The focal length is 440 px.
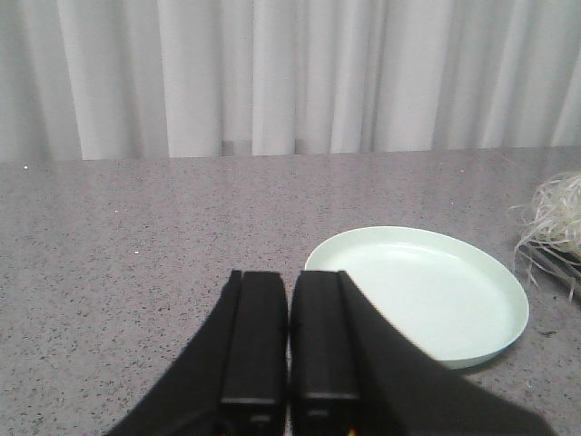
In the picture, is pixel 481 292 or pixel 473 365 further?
pixel 481 292

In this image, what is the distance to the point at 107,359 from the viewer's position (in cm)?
32.8

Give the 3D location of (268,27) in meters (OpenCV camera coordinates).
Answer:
(-0.033, -0.244, 0.642)

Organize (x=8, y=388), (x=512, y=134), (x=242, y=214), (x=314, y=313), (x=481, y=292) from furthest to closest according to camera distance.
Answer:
(x=512, y=134) > (x=242, y=214) > (x=481, y=292) > (x=8, y=388) > (x=314, y=313)

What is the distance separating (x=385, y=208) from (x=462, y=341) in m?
0.231

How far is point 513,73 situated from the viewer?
72.7 cm

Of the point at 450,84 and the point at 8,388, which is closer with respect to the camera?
the point at 8,388

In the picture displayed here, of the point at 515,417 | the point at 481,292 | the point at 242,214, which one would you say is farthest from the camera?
the point at 242,214

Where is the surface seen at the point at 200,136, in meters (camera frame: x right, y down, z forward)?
(-0.146, -0.098, 0.713)

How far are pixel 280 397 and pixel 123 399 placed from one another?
270 millimetres

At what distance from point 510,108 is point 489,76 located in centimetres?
7.6

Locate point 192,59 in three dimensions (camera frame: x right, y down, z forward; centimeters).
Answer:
(-14.6, -20.3, 65.7)

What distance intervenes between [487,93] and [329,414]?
0.770 m

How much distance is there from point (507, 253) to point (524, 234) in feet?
0.091

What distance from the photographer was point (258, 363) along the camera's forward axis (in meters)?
0.079

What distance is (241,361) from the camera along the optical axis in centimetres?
7.9

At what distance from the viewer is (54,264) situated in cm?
43.8

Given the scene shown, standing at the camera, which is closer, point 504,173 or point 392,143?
point 504,173

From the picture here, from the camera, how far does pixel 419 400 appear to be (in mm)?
65

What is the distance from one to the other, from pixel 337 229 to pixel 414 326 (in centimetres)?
16.8

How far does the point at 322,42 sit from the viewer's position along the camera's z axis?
2.253 feet

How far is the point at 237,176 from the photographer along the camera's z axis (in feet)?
2.119

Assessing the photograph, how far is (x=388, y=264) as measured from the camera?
1.440 ft
